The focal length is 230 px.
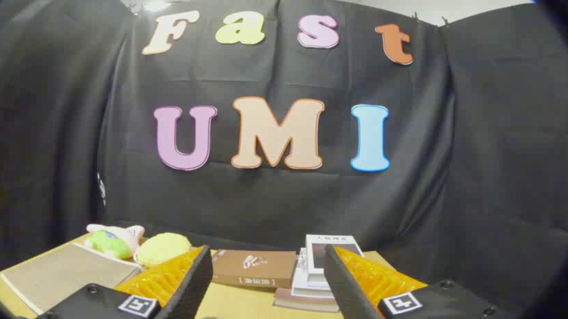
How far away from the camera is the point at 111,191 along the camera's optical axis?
90.7cm

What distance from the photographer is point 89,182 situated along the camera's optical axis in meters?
0.822

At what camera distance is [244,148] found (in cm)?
92.3

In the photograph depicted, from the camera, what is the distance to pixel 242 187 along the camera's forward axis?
92.3 cm

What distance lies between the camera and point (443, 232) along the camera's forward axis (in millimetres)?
870

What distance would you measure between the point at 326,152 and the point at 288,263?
0.527 metres

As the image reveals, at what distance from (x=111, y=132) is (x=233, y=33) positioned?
831 mm

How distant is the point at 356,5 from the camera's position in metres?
0.906

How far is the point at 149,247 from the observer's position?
51.7 cm

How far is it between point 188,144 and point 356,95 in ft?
2.526

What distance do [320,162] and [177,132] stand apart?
0.642 meters

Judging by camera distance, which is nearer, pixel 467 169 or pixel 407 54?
pixel 467 169

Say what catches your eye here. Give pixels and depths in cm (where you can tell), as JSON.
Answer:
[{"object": "brown storage box", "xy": [253, 267], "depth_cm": 55.6}, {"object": "grey mat", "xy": [58, 278]}]

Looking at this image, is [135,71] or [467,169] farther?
[135,71]

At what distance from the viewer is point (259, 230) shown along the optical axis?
91.8cm

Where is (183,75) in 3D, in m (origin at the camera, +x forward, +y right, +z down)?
(0.925, -0.471, -0.462)

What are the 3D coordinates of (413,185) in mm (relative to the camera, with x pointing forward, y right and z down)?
(898, 587, 134)

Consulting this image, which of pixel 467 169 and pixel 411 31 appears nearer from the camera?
pixel 467 169
